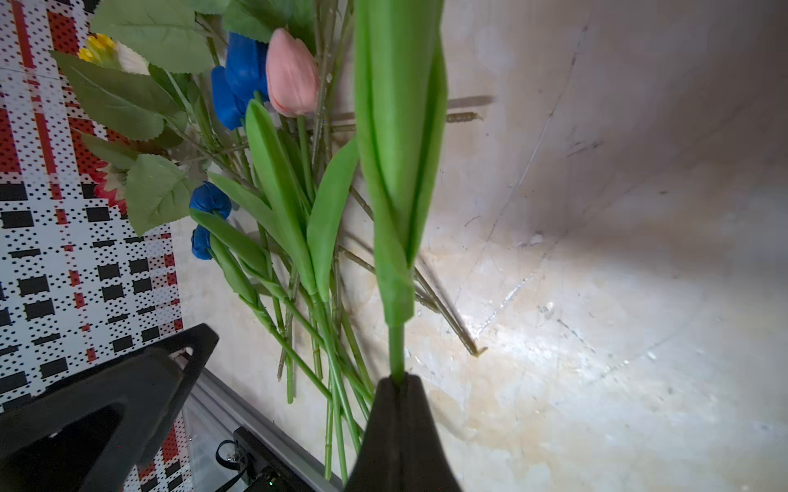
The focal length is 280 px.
Query: Would the tulip at pixel [291, 67] go between two walls 0.043 m apart? Reply YES or NO.
Result: YES
